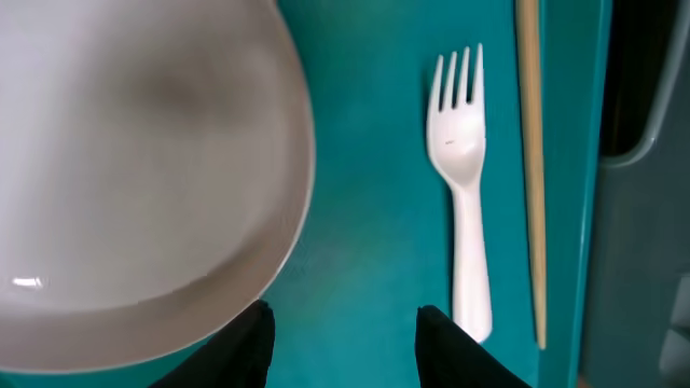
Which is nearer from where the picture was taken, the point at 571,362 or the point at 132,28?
the point at 132,28

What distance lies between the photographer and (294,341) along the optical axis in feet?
0.604

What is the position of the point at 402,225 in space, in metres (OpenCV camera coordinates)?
(0.027, 0.015, 0.164)

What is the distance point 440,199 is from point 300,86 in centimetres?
8.0

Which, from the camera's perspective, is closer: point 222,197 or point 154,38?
point 154,38

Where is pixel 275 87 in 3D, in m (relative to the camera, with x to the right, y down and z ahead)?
(-0.026, -0.040, 0.129)

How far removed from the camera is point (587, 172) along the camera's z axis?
153 millimetres

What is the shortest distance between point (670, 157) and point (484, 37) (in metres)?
0.080

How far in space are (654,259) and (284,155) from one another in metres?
0.157

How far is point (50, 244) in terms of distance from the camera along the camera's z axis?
13.8 cm

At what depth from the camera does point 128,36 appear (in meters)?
0.115

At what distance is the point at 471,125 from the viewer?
0.142 m

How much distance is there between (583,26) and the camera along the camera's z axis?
0.423 feet

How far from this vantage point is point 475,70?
13.4 cm

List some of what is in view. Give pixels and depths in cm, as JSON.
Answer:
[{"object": "white fork", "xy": [466, 204], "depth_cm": 15.4}, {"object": "teal tray", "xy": [367, 237], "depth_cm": 16.4}, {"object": "thin chopstick", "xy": [530, 162], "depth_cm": 15.8}, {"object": "pale pink plate", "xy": [140, 162], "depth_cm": 13.3}]

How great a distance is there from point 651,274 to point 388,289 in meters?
0.113

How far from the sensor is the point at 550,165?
160 millimetres

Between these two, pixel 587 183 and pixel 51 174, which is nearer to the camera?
pixel 51 174
